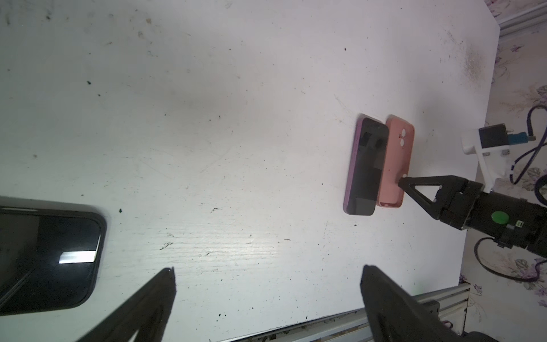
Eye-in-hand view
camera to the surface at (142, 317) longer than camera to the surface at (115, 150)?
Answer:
No
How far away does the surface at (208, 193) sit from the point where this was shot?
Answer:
21.0 cm
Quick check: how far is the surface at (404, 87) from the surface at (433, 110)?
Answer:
11.5 cm
